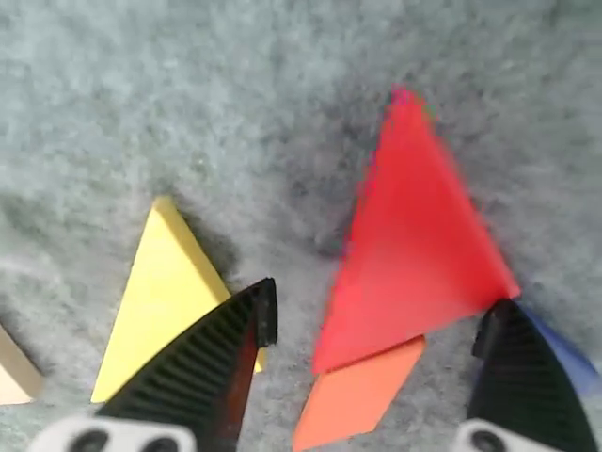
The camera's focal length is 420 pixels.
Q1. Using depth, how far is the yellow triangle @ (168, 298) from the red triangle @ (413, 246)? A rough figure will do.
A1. It's about 0.07 metres.

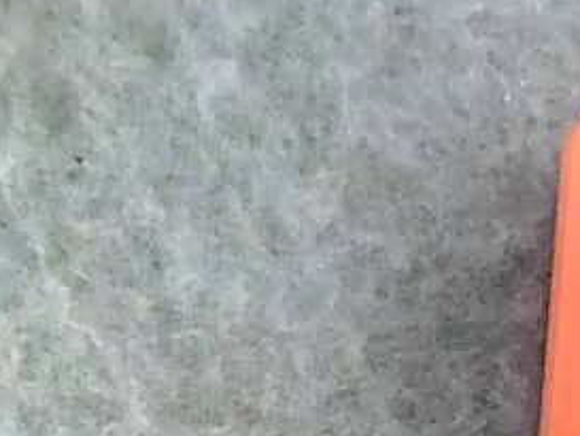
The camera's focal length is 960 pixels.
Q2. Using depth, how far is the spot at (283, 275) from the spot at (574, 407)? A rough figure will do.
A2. It's about 0.04 metres.

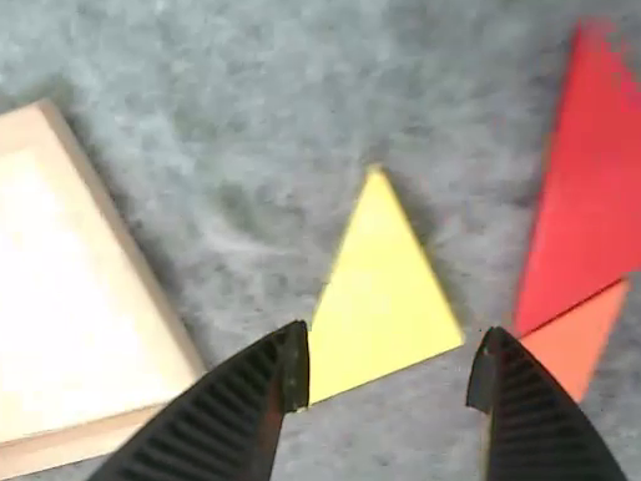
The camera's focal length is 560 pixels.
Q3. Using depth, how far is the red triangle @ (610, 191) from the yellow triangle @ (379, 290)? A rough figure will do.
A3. It's about 0.07 metres.

